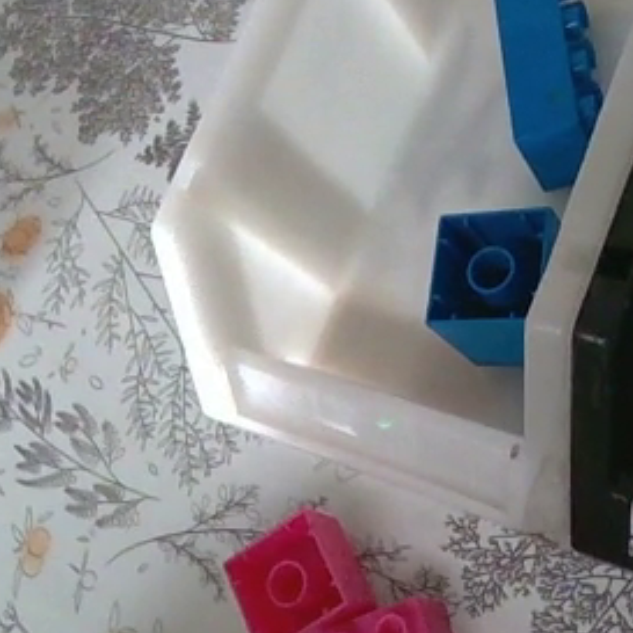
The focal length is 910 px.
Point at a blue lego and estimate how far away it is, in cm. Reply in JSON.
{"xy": [555, 96], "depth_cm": 25.6}
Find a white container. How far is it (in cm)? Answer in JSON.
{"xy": [353, 126], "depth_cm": 28.3}
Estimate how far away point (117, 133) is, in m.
0.38
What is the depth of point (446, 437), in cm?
22.7
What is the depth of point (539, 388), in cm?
19.6
